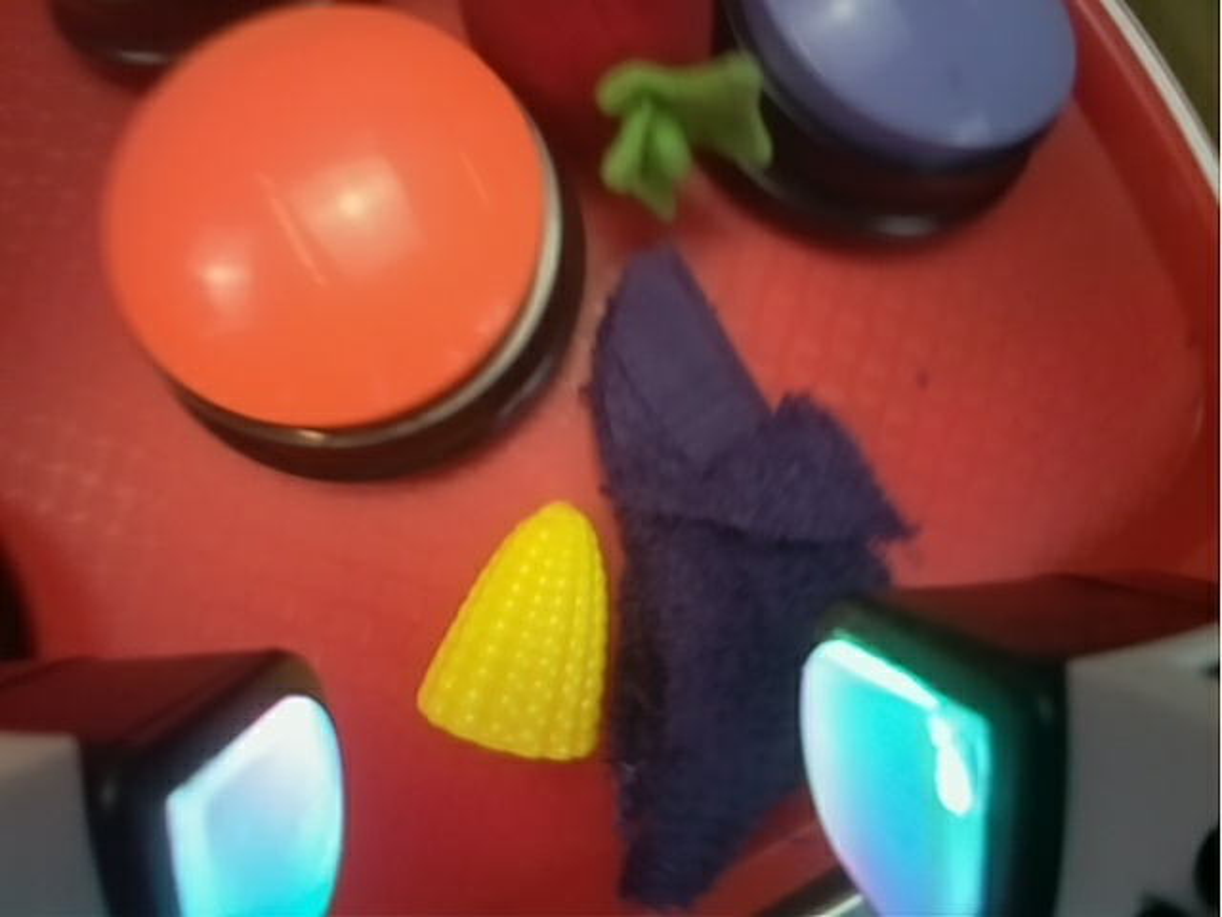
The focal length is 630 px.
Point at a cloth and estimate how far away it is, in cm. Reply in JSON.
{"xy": [736, 554], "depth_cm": 11.7}
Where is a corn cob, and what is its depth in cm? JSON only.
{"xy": [522, 637], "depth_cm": 10.5}
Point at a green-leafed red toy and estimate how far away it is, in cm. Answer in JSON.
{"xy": [678, 115], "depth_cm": 10.4}
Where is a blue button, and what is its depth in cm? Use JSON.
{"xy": [898, 77], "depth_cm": 10.6}
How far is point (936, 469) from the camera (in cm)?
13.8
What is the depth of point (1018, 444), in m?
0.14
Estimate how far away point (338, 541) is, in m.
0.13
